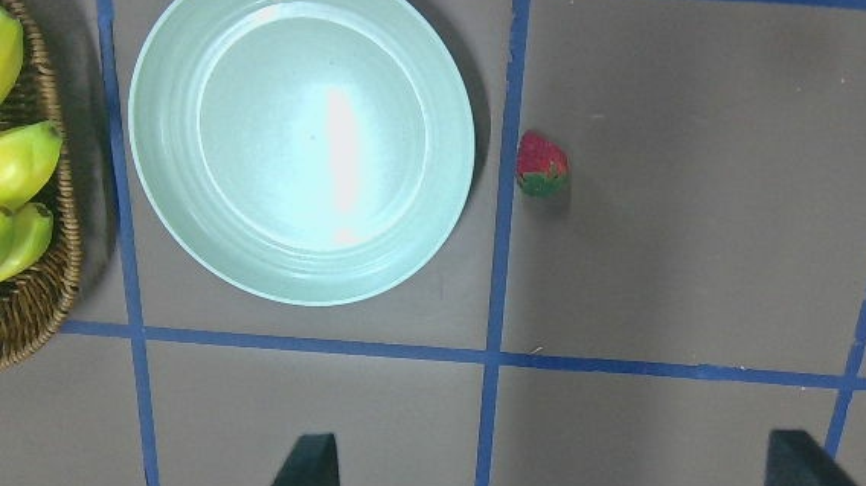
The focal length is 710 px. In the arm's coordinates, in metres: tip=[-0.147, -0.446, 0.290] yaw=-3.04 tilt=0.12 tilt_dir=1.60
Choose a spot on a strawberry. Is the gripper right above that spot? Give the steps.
Strawberry: at (543, 162)
Where the gripper would land: (533, 195)
Offset right in the image ≈ 0.006 m
Offset up in the image ≈ 0.019 m
Image right, in the arm's axes = (cos(yaw), sin(yaw)) = (cos(-3.04), sin(-3.04)) = (-0.995, -0.101)
Image up, in the arm's axes = (-sin(yaw), cos(yaw)) = (0.101, -0.995)
Move = offset right · image right + offset up · image up = 0.006 · (-0.995, -0.101) + 0.019 · (0.101, -0.995) = (-0.004, -0.020) m
New position = tip + move = (-0.147, -0.446) + (-0.004, -0.020) = (-0.151, -0.466) m
Length of the move = √((-0.004)² + (-0.020)²) = 0.02040 m
Lined up (within 0.02 m)? 0.02040 ≥ 0.02, so no
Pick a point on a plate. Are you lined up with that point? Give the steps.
Plate: at (302, 130)
Where the gripper would land: (533, 195)
Offset right in the image ≈ -0.135 m
Offset up in the image ≈ 0.037 m
Image right, in the arm's axes = (cos(yaw), sin(yaw)) = (cos(-3.04), sin(-3.04)) = (-0.995, -0.101)
Image up, in the arm's axes = (-sin(yaw), cos(yaw)) = (0.101, -0.995)
Move = offset right · image right + offset up · image up = -0.135 · (-0.995, -0.101) + 0.037 · (0.101, -0.995) = (0.138, -0.023) m
New position = tip + move = (-0.147, -0.446) + (0.138, -0.023) = (-0.009, -0.469) m
Length of the move = √(0.138² + (-0.023)²) = 0.140 m
Lined up (within 0.02 m)? 0.140 ≥ 0.02, so no
